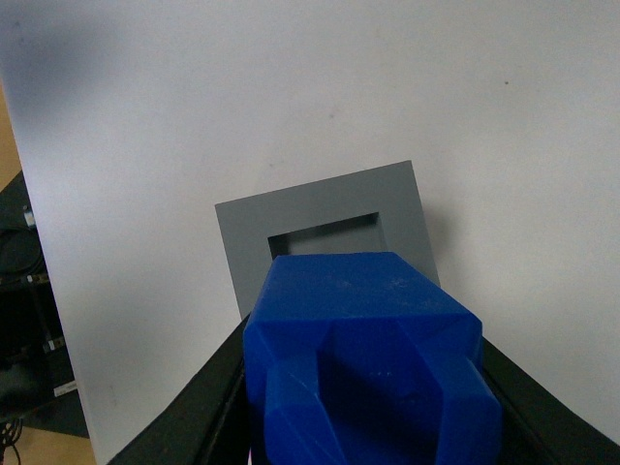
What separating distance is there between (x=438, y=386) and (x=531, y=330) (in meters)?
0.23

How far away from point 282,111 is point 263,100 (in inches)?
0.57

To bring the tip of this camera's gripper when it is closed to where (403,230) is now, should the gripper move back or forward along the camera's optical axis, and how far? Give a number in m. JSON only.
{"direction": "forward", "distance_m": 0.068}

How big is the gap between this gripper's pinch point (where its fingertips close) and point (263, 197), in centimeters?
8.2

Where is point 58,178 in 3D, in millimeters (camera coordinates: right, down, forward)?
(-165, -38, 250)

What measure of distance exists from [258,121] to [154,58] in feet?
0.27

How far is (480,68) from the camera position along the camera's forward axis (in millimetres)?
263

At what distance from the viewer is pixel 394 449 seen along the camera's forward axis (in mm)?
71

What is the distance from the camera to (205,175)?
0.25 meters

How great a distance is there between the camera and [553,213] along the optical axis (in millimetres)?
259

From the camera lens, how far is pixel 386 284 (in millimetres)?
94

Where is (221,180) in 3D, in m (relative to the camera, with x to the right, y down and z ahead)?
(-0.058, -0.037, 0.253)

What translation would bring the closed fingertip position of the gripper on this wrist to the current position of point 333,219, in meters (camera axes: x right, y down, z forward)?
(0.002, -0.030, 0.066)

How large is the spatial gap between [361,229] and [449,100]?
142mm

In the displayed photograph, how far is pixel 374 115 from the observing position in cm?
25.8

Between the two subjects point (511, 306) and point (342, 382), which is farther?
point (511, 306)

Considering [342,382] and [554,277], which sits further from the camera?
[554,277]

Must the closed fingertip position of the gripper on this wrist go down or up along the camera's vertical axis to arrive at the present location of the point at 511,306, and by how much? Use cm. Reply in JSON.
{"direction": "down", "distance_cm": 2.4}

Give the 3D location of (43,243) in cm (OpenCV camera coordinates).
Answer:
(-17.3, 0.4, 24.8)

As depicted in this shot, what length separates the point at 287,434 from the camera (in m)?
0.06

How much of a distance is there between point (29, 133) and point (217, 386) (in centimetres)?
26.5

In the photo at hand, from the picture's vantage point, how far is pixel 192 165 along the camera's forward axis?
253 millimetres

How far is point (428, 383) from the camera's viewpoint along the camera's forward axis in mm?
66

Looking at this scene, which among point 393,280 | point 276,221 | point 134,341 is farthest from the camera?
point 134,341

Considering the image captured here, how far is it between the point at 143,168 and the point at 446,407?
0.24 m

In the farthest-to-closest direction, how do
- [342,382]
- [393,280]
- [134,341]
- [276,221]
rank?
[134,341] → [276,221] → [393,280] → [342,382]

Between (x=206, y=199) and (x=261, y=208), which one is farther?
(x=206, y=199)
